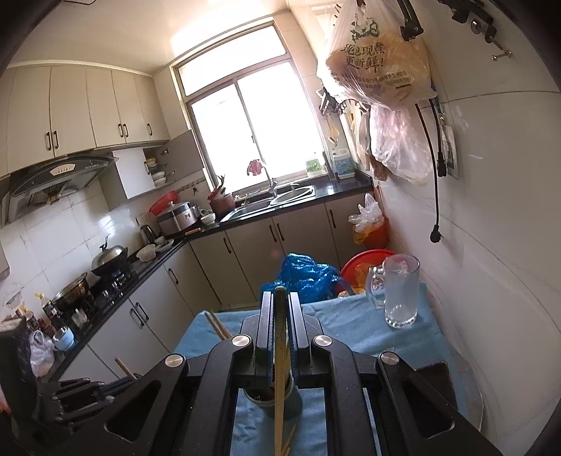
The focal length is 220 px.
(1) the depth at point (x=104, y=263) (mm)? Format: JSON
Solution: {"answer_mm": 1039}
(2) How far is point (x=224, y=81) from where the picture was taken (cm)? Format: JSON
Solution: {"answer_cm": 161.5}
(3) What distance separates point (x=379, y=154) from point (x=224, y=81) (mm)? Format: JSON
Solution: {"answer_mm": 1887}
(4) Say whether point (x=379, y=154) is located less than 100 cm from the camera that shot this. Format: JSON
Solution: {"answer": true}
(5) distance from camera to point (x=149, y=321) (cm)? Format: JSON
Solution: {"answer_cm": 107.3}
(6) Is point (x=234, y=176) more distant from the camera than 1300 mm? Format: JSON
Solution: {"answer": true}
